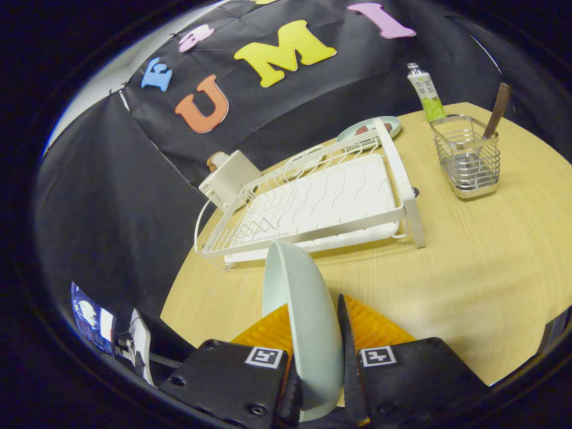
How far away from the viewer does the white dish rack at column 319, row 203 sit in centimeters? Around 38.9 cm
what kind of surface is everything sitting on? a light wood tabletop
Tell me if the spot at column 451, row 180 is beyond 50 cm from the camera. No
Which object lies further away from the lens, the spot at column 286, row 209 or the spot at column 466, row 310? The spot at column 286, row 209
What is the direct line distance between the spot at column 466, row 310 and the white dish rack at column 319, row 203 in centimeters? Around 33.4 cm
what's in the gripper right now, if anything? a pale green dish
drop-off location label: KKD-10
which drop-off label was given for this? KKD-10
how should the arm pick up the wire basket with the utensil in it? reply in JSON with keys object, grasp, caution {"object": "wire basket", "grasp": "pinch one side wall near the rim", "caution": "keep it upright so the contents don't spill, and avoid the handle sticking out"}
